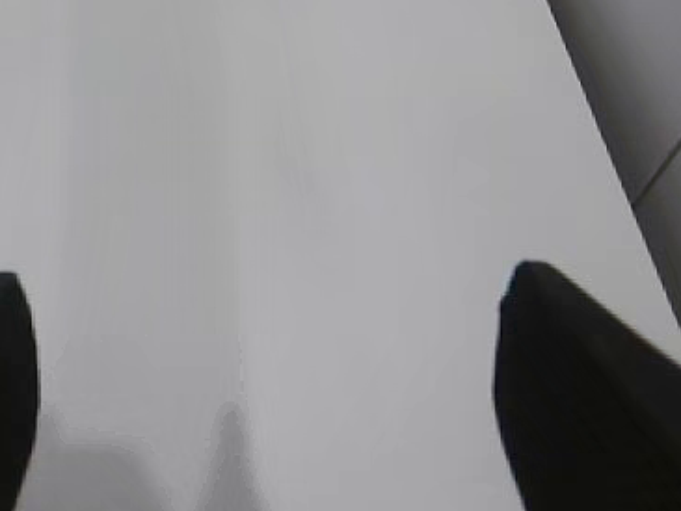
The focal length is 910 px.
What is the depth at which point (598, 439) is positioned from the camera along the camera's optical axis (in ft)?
0.314

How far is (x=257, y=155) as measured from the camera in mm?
427

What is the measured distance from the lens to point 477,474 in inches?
14.40

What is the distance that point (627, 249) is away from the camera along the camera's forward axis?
17.16 inches

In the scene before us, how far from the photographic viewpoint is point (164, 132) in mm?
424

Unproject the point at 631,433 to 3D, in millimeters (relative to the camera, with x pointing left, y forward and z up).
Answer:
(-26, 88, -16)

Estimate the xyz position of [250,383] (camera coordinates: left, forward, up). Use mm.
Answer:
(36, 367, -50)

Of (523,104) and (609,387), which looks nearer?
(609,387)

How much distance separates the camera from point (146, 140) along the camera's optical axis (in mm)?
420

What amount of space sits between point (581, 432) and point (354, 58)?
15.47 inches

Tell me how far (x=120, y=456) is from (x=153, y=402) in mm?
24

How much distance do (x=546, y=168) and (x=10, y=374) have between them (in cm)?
37.9

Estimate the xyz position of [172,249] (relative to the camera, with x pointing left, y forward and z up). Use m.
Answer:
(0.072, 0.391, 0.002)

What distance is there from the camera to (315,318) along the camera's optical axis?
388 mm

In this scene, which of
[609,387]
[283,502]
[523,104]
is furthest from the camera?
[523,104]

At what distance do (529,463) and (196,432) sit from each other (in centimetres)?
25.4

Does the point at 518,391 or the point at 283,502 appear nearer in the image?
the point at 518,391

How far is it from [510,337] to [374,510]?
0.247 m

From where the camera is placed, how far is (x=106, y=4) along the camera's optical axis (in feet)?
1.516

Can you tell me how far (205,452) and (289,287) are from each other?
7.9cm

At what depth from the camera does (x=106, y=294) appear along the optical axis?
375mm

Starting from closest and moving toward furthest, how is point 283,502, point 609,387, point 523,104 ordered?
point 609,387 < point 283,502 < point 523,104

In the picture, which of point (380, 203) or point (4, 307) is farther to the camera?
point (380, 203)
